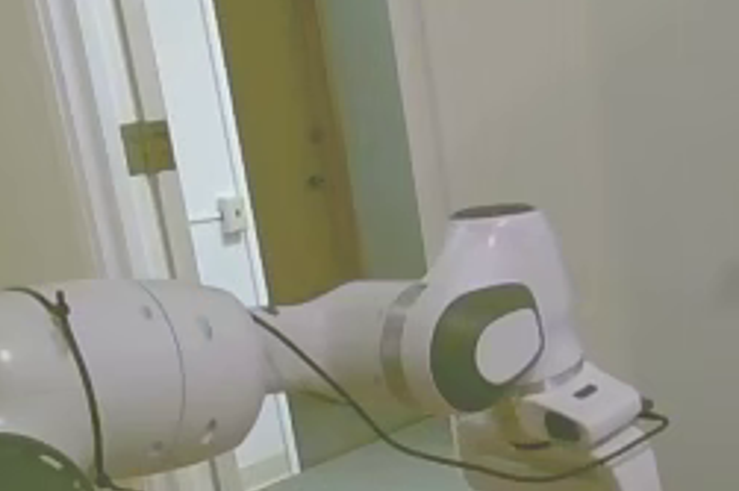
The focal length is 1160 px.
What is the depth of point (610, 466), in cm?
85.4
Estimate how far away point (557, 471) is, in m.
0.914
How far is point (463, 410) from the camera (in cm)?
79.8
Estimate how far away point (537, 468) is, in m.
0.933
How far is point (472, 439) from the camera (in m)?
0.982
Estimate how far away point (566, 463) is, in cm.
90.5
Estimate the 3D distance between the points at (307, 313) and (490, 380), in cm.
14.5
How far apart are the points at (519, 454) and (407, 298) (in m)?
0.200
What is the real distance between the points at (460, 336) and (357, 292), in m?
0.106
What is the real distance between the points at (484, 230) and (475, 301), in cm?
6.5
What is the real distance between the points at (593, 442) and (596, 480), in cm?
4.9
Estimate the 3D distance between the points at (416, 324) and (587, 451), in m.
0.169
